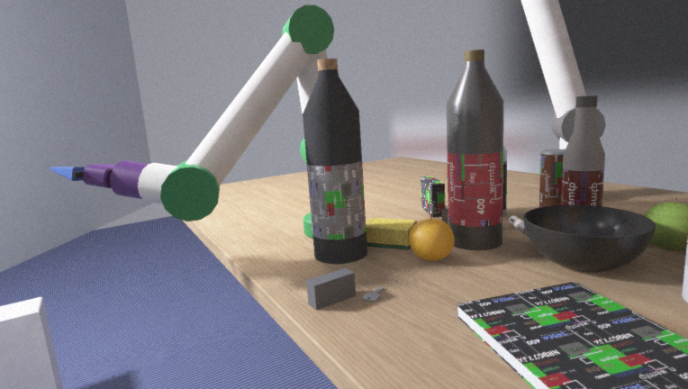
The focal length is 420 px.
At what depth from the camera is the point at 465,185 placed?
66.4cm

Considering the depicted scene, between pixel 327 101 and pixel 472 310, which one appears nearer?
pixel 472 310

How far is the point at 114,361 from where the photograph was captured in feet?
6.586

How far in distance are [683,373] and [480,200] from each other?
13.76 inches

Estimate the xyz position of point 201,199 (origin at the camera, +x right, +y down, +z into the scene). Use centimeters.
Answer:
(-20.2, 0.7, 60.2)

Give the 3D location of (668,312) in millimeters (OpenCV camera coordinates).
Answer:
(354, 129, 462)

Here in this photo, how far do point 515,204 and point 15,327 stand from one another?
1667 millimetres

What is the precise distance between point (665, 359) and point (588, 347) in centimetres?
5.7

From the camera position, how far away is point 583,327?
42.0 cm

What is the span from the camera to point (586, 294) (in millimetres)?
484

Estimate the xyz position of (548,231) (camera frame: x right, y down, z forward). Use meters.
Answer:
(0.269, 0.049, 0.555)

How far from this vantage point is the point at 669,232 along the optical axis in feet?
1.972

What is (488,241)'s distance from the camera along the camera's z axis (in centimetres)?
67.7

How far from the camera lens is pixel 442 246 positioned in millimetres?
621

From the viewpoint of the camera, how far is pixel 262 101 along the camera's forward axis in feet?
2.189

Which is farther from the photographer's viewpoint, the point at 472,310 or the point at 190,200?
the point at 190,200

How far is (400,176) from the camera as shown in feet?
4.470

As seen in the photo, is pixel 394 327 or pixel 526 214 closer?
pixel 394 327

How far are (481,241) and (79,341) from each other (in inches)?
90.63

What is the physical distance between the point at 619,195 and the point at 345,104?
27.93 inches

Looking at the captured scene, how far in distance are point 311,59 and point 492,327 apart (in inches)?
20.26
